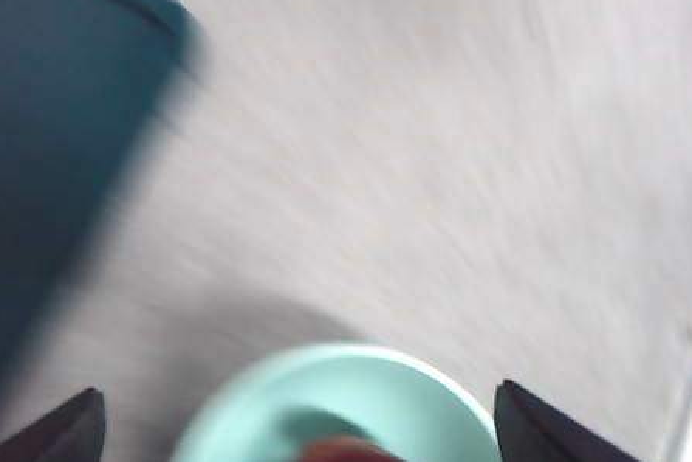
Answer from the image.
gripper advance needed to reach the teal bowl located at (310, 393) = 12.6 cm
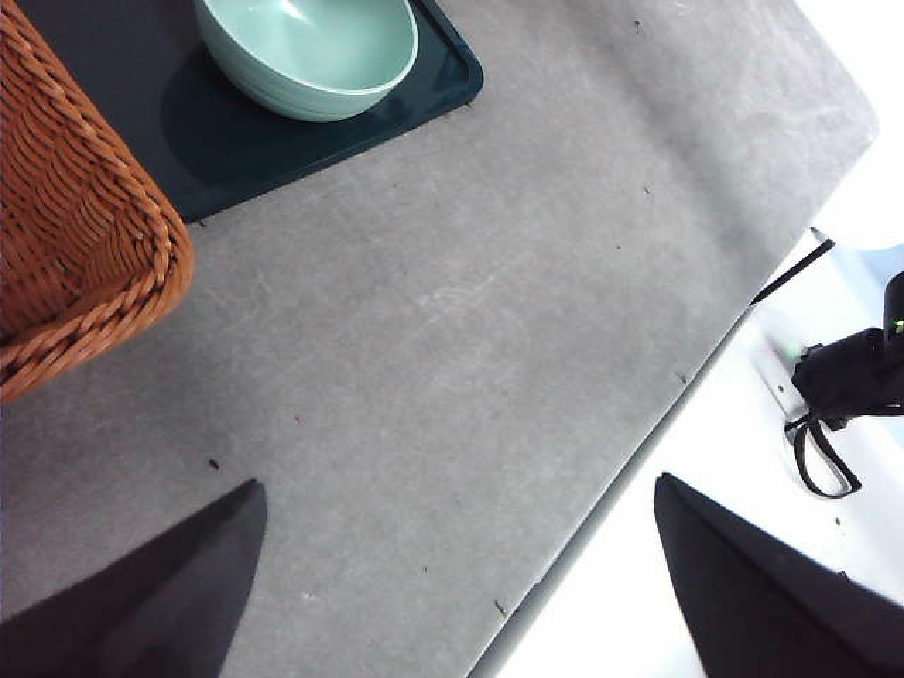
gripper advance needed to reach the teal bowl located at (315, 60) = 32.3 cm
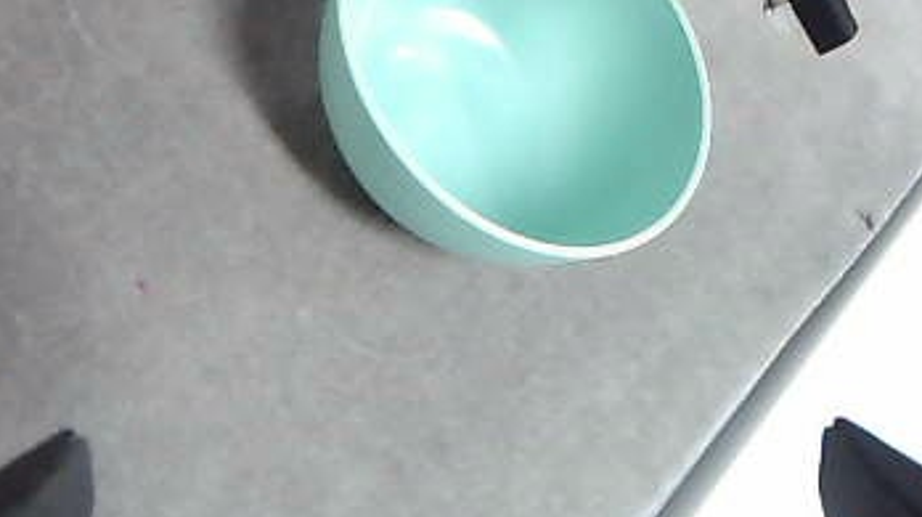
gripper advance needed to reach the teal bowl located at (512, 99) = 26.2 cm
